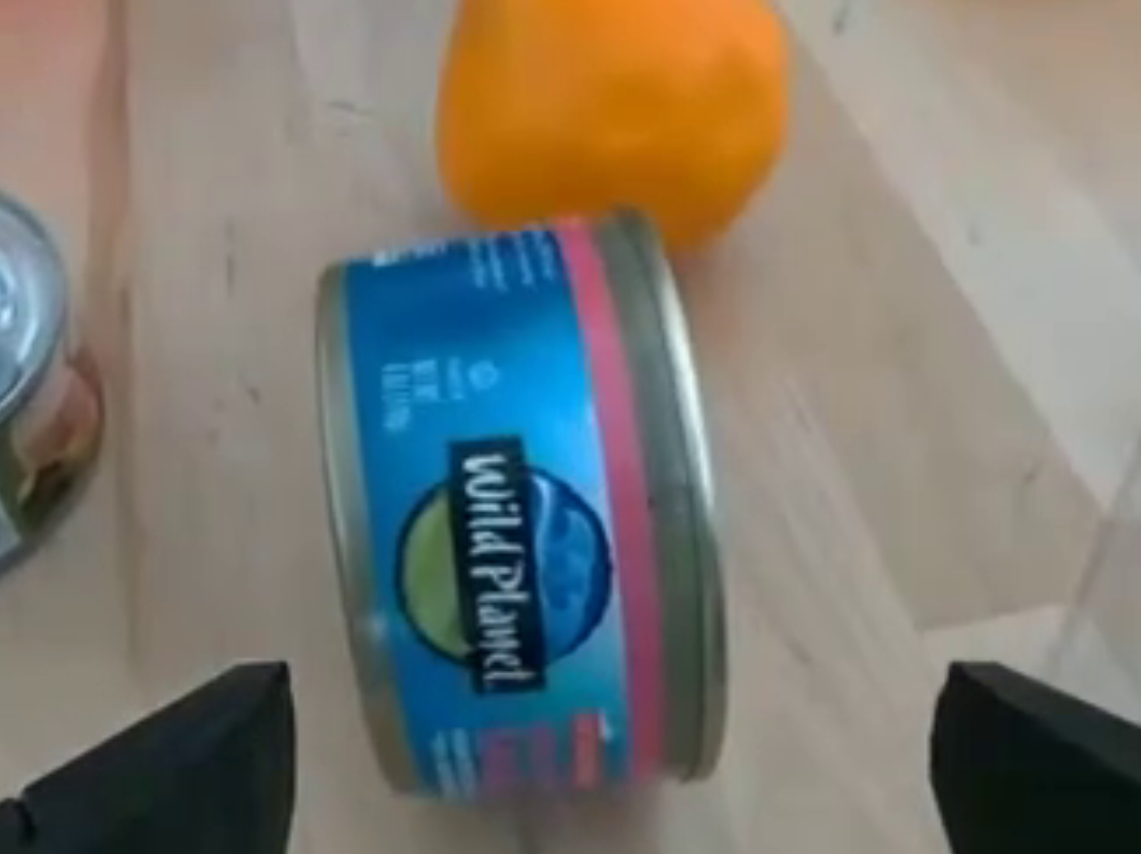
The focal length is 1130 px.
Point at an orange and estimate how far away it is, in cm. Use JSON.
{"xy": [614, 85], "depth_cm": 21.0}
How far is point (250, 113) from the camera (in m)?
0.300
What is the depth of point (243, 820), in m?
0.089
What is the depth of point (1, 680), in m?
0.196
